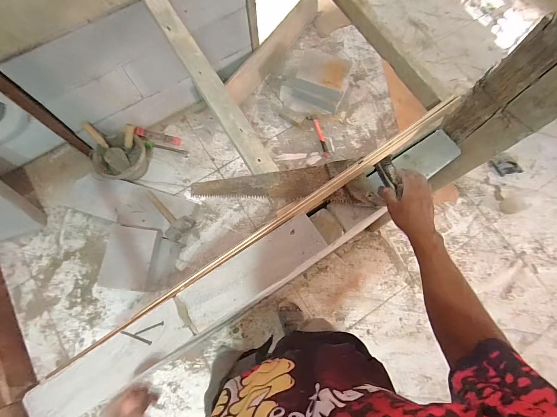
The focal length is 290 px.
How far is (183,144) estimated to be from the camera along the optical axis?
4.874 feet

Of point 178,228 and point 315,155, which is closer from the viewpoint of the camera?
point 178,228

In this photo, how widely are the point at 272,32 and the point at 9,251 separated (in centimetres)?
162.1

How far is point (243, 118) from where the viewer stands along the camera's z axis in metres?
0.681

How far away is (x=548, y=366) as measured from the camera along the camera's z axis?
3.913 feet

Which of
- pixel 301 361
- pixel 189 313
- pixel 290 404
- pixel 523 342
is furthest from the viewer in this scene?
pixel 523 342

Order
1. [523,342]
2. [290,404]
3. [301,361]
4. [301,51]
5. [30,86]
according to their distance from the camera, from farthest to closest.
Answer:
[301,51] → [523,342] → [30,86] → [301,361] → [290,404]

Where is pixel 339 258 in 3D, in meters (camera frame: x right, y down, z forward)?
(0.284, 0.234, 1.338)

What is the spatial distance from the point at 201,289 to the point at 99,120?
1.158 m

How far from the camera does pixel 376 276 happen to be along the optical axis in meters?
1.327

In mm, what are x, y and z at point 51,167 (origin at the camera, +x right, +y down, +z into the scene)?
(-1112, -199, 1412)

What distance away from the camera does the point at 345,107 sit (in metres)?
1.532

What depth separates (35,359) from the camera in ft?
3.983

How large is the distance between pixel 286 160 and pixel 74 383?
1.215 meters

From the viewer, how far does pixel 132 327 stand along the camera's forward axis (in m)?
0.462

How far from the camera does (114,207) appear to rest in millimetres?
1321

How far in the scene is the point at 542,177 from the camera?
144.2 centimetres

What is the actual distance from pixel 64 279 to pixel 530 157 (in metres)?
2.305

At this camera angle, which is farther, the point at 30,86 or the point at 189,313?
the point at 30,86

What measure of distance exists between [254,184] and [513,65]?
1.651 feet

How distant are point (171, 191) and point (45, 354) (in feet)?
2.815

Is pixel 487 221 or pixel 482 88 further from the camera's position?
pixel 487 221

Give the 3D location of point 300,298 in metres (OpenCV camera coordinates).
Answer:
(0.102, 0.409, 1.308)
